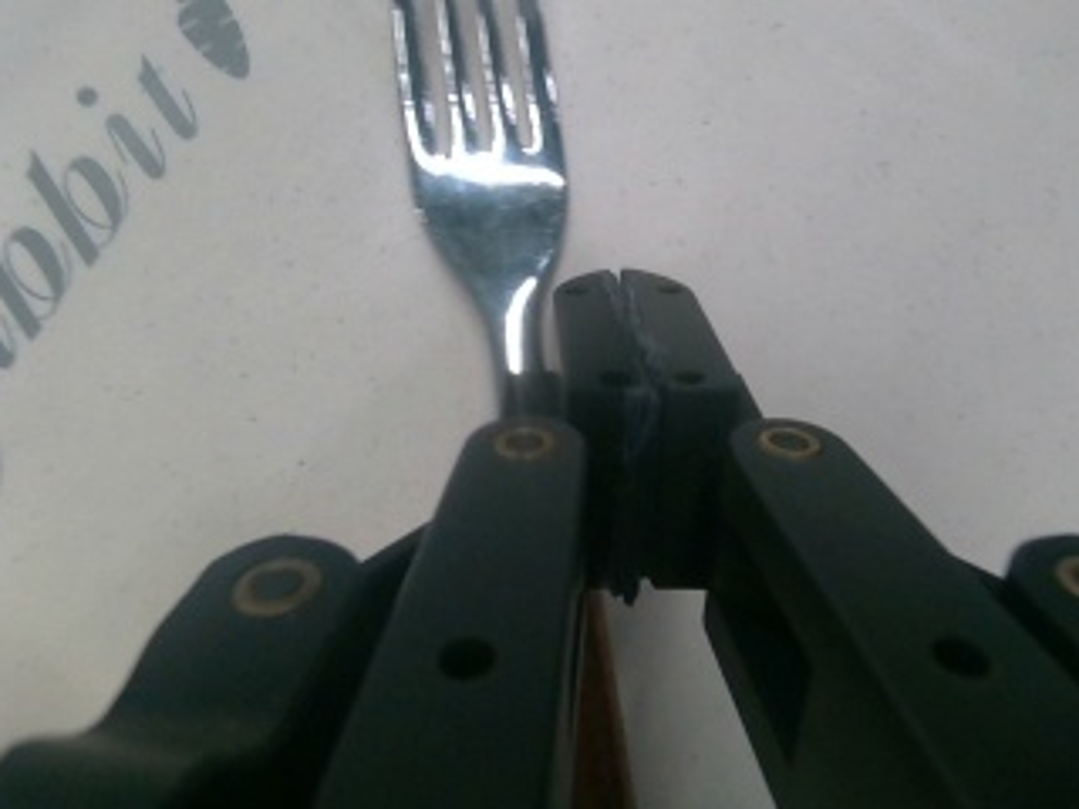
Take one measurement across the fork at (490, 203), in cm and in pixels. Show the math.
True span ≈ 2.3 cm
Opposite edges: (421, 212), (565, 194)
Span in the image = √((565 − 421)² + (212 − 194)²) = 145 px
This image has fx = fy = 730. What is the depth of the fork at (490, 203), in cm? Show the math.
Depth = focal length × true span ÷ span in the image = 730 × 2.3 ÷ 145 = 11.6 cm
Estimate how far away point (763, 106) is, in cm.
12.1
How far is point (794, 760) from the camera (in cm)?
6.7
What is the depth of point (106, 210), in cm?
10.9
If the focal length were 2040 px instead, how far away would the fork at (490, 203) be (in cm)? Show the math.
Depth = focal length × true span ÷ span in the image = 2040 × 2.3 ÷ 145 = 32.4 cm
